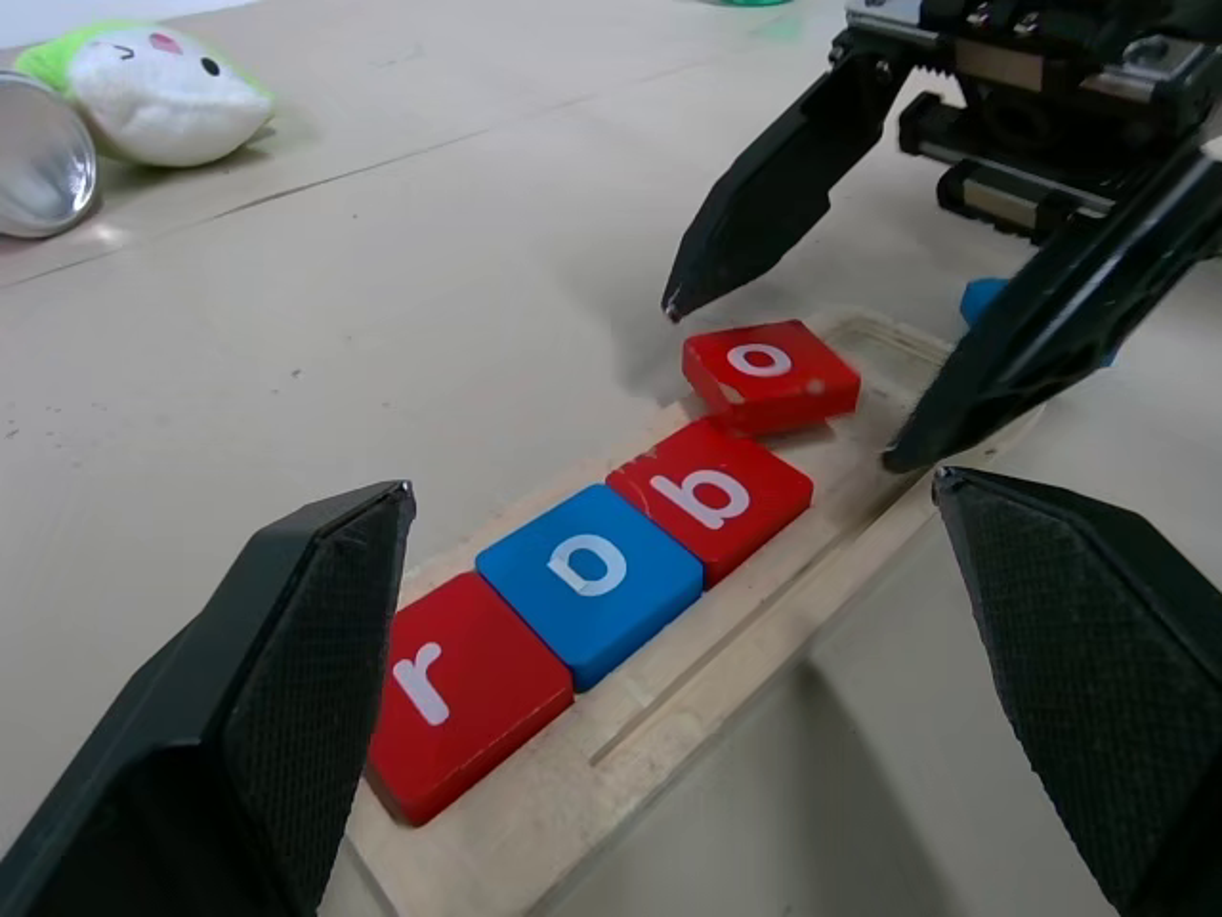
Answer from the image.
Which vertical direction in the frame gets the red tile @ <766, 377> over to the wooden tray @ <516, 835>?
down
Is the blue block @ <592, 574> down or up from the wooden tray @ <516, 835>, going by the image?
up
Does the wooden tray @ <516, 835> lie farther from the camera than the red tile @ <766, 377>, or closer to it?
closer
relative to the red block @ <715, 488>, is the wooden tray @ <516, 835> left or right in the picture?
left
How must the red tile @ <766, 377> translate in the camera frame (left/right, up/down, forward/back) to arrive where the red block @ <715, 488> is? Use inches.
1 to the left, 1 down, 1 back
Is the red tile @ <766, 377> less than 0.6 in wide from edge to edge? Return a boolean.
False
